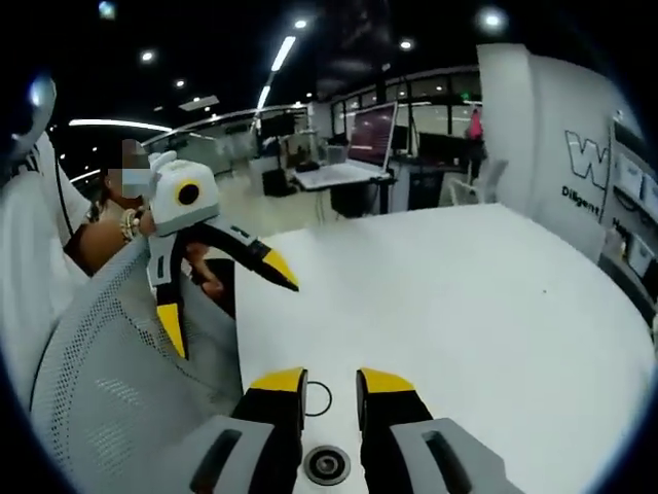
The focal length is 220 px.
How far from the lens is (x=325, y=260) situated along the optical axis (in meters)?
0.437

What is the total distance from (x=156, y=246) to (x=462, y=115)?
3562 millimetres

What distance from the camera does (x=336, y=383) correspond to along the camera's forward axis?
22.1cm

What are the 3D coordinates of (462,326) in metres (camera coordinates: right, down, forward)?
(0.195, 0.097, 0.274)

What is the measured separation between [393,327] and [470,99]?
11.632 ft

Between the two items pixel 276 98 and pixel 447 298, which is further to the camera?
pixel 276 98

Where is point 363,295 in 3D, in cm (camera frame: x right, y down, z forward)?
(5.1, 5.5, 34.7)

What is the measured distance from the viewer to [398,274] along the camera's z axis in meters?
0.391

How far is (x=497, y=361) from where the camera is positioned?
0.694 feet

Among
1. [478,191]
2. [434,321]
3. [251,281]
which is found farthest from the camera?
[478,191]

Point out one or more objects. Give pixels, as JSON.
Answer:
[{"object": "ring", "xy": [317, 397]}, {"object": "wheel", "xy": [327, 466]}]

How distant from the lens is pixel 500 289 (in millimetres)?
333

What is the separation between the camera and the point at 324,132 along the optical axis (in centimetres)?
428.6

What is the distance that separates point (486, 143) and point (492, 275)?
199.4cm

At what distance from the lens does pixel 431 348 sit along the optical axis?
0.824ft

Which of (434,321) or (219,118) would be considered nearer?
(434,321)

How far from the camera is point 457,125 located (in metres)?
2.330

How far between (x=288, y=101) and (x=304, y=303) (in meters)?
4.948
